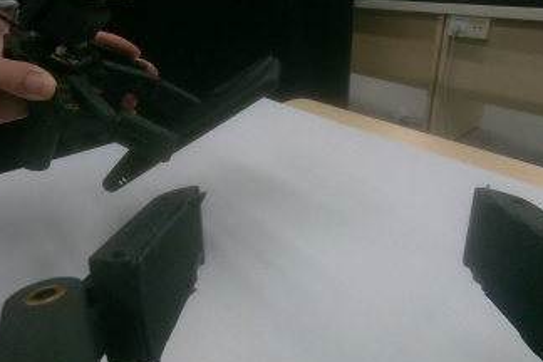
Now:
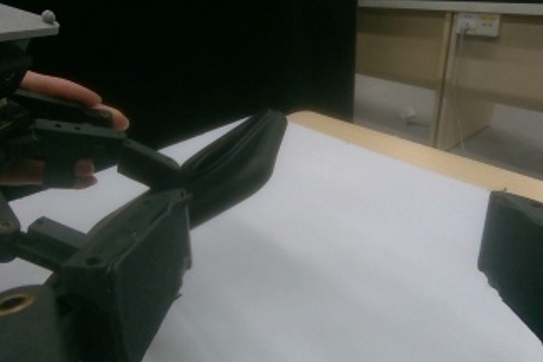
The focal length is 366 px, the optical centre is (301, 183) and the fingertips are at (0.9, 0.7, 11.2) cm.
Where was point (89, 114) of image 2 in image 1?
[132, 63]
